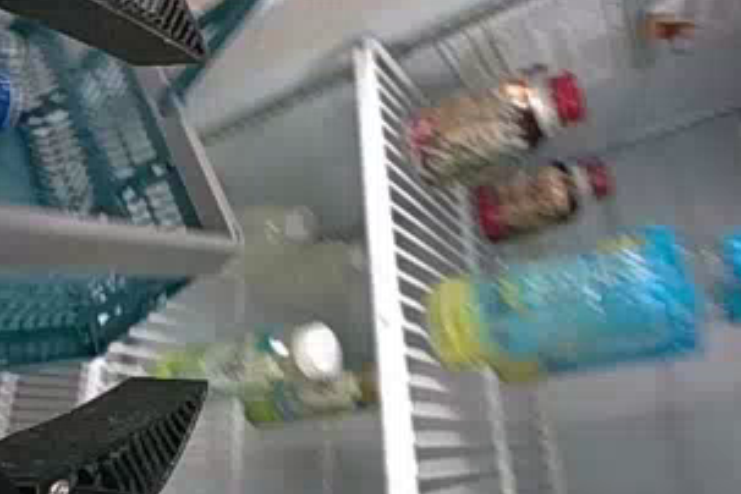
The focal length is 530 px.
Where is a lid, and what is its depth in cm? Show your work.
Location: (314, 341)
Edge pixels: (316, 321), (316, 377)
Apparent size = 377 - 321 = 56 px
True size: about 4.4 cm
Depth = focal length * true size / apparent size = 530 * 4.4 / 56 = 41.6 cm
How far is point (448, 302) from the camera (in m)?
0.351
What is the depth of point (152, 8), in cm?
14.3
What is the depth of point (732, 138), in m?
0.570
